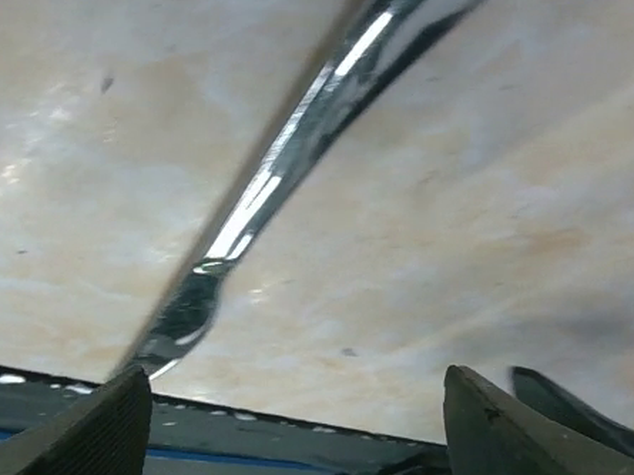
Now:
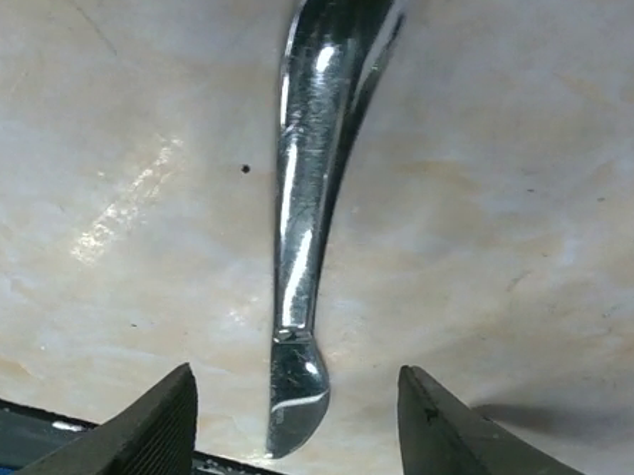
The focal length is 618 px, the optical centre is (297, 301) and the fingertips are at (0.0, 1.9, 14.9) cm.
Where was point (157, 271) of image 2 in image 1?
[44, 191]
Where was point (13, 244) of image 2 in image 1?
out of view
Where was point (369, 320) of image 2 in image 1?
[281, 233]
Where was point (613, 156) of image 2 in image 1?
[517, 36]
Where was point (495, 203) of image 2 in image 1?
[398, 94]
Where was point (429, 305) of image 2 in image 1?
[339, 214]
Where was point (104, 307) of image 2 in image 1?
out of view
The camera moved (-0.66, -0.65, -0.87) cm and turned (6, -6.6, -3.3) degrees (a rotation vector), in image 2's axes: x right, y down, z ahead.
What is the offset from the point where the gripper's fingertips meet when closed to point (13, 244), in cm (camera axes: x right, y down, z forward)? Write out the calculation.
Match in image 1: out of view, so can't triangulate
Depth ≈ 15.5 cm
Right of the camera = (x − centre x) × depth / focal length = (13 − 297) × 15.5 / 618 = -7.1 cm
Down from the camera = (y − centre y) × depth / focal length = (244 − 301) × 15.5 / 618 = -1.4 cm
Offset = (right, down, depth) − fingertips = (-7.1, -1.4, 15.5) − (0.0, 1.9, 14.9) = (-7.1, -3.3, 0.6) cm
Would closing now pinch that exact spot? no
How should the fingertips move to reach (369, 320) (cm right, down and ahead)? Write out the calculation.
Match in image 1: (281, 233)
Lens distortion: small
Corrected for the turn = (281, 233) rotated by (-6, 6.6, 3.3) degrees = (354, 299)
Shift in y = 299 − 320 = -21 px
Pixels from centre = 299 − 301 = -2 px
Depth = (focal length × move down − pixels from centre × move ahead) / shift = (618 × (-0.65) − (-2) × (-0.87)) / (-21) = (-401.7 − 1.74) / (-21) = -403.44 / (-21) = 19.2 cm
Right of the camera = (x − centre x) × depth / focal length = (369 − 297) × 19.2 / 618 = 2.2 cm
Down from the camera = (y − centre y) × depth / focal length = (320 − 301) × 19.2 / 618 = 0.6 cm
Offset = (right, down, depth) − fingertips = (2.2, 0.6, 19.2) − (0.0, 1.9, 14.9) = (2.2, -1.3, 4.3) cm
Would closing now pinch that exact spot? no
